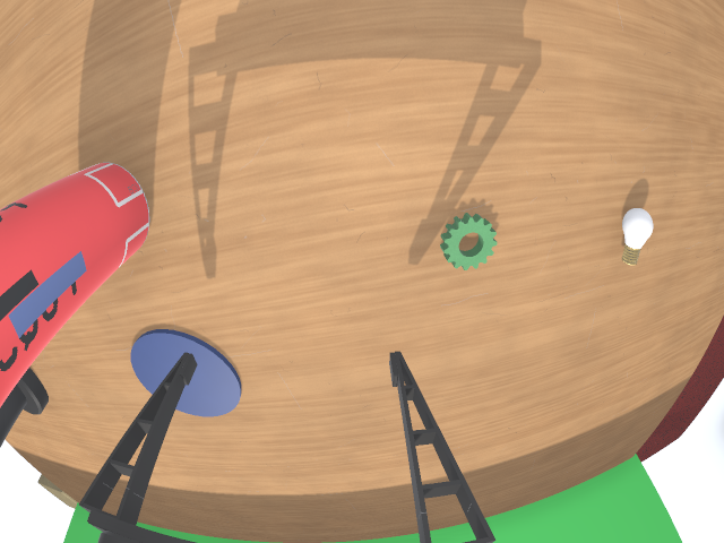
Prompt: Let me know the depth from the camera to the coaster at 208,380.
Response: about 0.196 m

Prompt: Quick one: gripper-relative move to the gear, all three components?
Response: right 0.095 m, up 0.041 m and forward 0.030 m

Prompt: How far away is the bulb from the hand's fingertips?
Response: about 0.210 m

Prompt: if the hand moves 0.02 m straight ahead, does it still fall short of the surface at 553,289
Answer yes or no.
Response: yes

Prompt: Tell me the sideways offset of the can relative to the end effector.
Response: left 0.068 m

